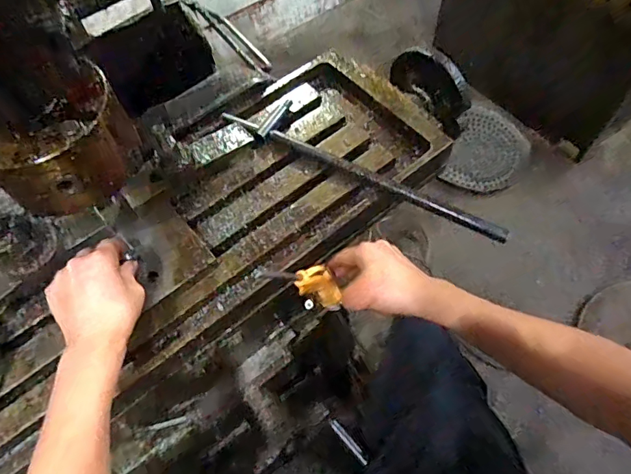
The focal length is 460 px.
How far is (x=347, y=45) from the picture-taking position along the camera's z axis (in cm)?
228.9

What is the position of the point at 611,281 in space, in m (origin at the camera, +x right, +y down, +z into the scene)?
(0.939, 0.142, 1.461)

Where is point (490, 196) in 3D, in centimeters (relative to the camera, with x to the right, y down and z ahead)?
(62.0, -14.2, 162.6)

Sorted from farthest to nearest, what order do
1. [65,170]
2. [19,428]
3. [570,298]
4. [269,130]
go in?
1. [570,298]
2. [269,130]
3. [19,428]
4. [65,170]

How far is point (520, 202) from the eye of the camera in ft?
5.14

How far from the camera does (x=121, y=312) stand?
1.338 feet

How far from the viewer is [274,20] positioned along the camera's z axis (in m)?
1.97

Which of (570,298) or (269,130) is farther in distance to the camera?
(570,298)

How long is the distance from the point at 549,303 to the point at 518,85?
2.723ft

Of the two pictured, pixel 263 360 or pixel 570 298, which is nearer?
pixel 263 360

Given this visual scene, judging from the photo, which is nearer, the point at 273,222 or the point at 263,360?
the point at 273,222

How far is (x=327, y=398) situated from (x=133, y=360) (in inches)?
21.66

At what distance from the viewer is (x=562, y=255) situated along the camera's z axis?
1497 mm

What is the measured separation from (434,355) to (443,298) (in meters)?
0.23

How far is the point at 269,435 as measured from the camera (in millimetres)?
609

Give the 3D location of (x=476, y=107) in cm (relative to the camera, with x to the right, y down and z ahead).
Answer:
(60.3, -48.3, 172.5)

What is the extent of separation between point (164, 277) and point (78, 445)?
19.9 centimetres

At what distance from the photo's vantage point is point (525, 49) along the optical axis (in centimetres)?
162.1

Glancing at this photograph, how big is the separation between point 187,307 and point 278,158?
218 millimetres

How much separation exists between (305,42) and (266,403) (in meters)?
1.84

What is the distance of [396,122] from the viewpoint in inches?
25.13

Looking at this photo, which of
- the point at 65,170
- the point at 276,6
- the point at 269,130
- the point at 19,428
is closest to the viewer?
the point at 65,170

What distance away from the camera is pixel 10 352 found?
1.638 ft
